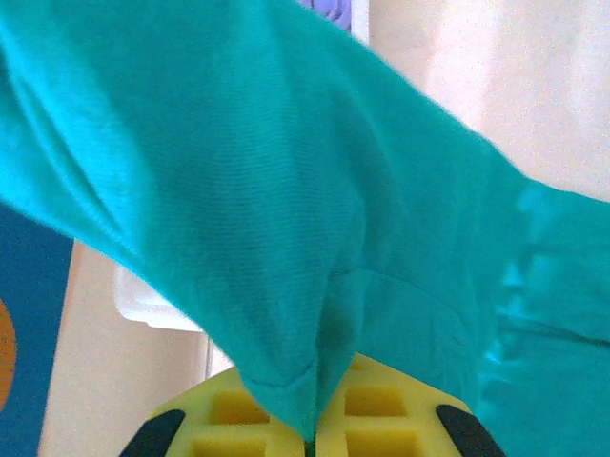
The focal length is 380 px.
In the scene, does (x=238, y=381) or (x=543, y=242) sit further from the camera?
(x=543, y=242)

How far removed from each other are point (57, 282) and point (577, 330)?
16.89 inches

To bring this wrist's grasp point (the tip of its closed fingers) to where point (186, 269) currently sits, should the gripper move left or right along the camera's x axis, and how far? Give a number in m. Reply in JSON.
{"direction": "left", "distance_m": 0.019}

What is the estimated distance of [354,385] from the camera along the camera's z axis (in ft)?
0.235

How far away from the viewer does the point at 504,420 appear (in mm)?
247

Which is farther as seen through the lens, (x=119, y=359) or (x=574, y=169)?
(x=119, y=359)

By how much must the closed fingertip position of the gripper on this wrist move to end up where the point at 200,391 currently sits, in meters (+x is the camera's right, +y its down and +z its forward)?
(-0.021, -0.004, -0.024)

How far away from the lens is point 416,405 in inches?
2.52

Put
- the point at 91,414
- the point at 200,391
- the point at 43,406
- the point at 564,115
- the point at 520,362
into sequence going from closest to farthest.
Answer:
the point at 200,391 < the point at 520,362 < the point at 564,115 < the point at 43,406 < the point at 91,414

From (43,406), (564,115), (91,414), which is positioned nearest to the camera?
(564,115)

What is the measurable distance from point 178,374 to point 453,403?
44.3 cm

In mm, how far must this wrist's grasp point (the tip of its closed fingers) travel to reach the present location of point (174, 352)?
409

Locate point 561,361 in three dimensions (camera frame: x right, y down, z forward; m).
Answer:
(0.166, 0.087, 0.240)

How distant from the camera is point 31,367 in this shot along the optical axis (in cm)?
33.1

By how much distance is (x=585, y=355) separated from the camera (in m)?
0.236

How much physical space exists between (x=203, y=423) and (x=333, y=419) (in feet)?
0.069

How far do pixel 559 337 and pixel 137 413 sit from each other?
0.412 metres

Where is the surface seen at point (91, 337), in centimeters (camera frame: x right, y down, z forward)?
(-21.8, 11.1, 37.7)

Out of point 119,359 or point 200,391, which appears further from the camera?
point 119,359

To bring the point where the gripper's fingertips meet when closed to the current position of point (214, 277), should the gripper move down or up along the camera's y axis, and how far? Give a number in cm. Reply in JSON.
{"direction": "up", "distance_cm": 2.7}

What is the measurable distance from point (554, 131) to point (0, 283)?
0.464 m

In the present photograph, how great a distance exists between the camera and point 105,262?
397mm

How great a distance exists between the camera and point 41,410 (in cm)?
33.4

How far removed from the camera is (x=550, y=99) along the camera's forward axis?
11.10 inches

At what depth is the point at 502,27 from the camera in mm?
313

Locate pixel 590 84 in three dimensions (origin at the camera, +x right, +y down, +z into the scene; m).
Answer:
(0.207, -0.105, 0.270)
